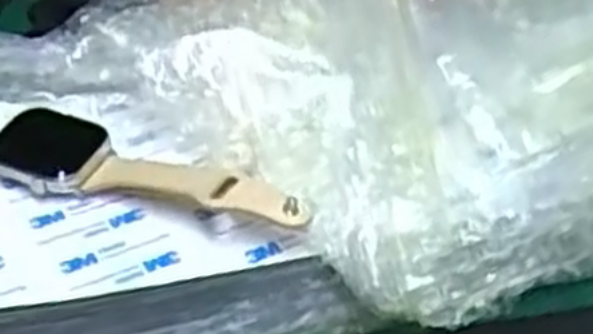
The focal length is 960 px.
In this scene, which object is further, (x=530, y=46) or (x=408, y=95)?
(x=530, y=46)

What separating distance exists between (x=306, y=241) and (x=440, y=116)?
79 mm

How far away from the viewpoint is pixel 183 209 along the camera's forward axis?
0.35 m

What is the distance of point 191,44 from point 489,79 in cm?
12.1

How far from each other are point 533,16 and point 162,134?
0.17 m

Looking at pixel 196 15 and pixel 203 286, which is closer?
pixel 203 286

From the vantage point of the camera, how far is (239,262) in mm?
329

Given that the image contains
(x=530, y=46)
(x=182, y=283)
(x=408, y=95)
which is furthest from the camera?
(x=530, y=46)

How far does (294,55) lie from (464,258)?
106 mm

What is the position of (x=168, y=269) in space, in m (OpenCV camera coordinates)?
(-0.043, 0.034, 0.325)

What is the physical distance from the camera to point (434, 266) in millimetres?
313

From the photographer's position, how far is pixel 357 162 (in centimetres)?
32.5

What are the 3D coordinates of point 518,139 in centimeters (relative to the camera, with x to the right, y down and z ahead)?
(8.6, -1.1, 37.3)

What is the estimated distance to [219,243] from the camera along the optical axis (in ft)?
1.10

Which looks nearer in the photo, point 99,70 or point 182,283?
point 182,283

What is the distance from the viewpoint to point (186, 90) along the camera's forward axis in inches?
14.57

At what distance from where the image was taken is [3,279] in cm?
32.1

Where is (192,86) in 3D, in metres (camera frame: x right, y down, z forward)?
(-0.040, -0.031, 0.370)

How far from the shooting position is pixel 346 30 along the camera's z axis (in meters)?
0.36

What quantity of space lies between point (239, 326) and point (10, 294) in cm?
7.7

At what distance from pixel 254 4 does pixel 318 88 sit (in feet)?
0.18

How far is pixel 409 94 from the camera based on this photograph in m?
0.36

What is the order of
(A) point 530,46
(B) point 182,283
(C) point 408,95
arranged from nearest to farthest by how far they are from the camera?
(B) point 182,283
(C) point 408,95
(A) point 530,46
